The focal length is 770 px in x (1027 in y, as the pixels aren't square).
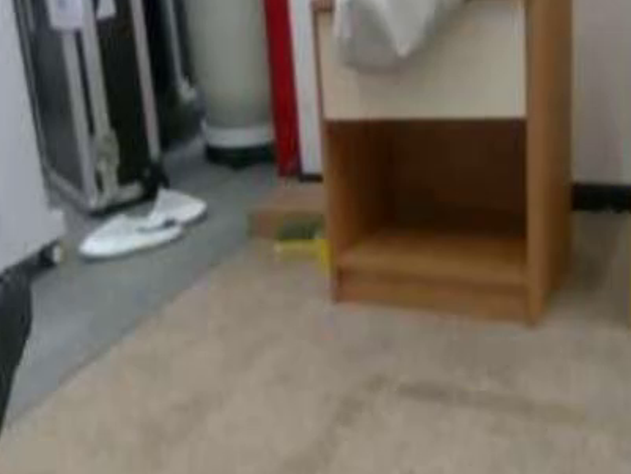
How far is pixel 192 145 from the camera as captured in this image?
2.678 metres

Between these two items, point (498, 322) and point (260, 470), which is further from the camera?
point (498, 322)

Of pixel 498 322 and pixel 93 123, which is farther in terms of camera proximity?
pixel 93 123

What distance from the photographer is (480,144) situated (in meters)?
1.562

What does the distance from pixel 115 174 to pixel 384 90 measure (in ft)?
3.548

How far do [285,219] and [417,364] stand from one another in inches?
24.64

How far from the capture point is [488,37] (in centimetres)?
124.2

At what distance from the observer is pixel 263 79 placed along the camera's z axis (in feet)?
7.666

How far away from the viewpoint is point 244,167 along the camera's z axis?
239.2 centimetres

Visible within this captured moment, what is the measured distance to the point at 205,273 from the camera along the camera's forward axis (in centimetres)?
171.9

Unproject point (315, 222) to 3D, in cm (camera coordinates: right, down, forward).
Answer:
(-0.3, -2.3, 176.2)

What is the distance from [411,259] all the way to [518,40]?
36.4 cm

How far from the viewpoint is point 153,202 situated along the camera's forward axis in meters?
2.186

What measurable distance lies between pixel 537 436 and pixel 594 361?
0.202 m

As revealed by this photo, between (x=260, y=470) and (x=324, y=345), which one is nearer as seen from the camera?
(x=260, y=470)

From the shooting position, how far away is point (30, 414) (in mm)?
1271

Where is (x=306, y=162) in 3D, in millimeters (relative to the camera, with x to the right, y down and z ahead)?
(-28, -147, 2072)

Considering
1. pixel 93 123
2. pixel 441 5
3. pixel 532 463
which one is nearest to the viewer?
pixel 532 463

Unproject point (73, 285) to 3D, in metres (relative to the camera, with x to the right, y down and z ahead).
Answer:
(-0.563, 0.085, 1.753)

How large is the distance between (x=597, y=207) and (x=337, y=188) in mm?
631

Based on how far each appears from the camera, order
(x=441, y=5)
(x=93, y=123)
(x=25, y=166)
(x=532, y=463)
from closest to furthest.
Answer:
(x=532, y=463) < (x=441, y=5) < (x=25, y=166) < (x=93, y=123)

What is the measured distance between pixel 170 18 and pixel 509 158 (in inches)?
57.13

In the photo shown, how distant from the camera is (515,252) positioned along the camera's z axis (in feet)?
4.553
